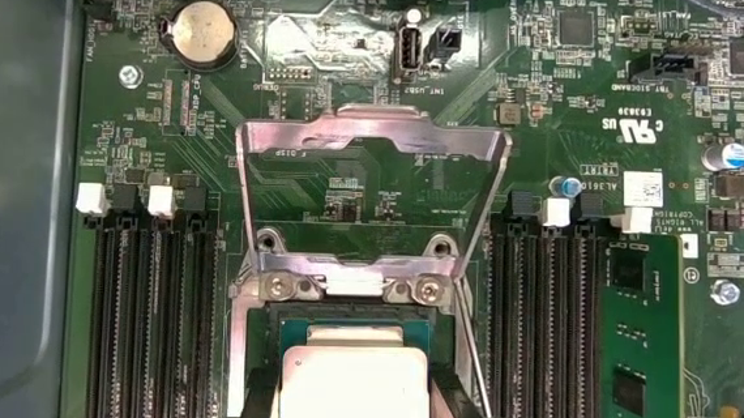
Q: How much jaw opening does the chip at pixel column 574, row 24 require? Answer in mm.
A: 11
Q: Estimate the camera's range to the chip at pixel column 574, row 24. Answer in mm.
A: 171
